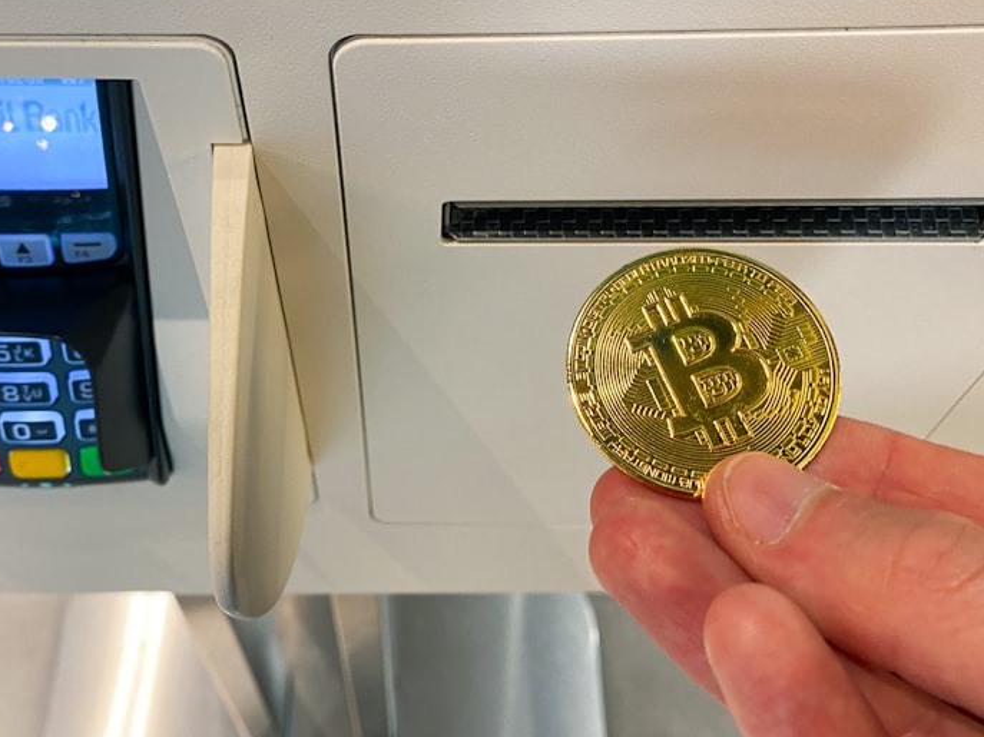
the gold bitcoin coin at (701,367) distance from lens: 21.3 cm
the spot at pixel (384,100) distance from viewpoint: 19.7 cm
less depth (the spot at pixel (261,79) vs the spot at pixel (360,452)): the spot at pixel (261,79)
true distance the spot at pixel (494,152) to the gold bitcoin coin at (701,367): 4.6 cm
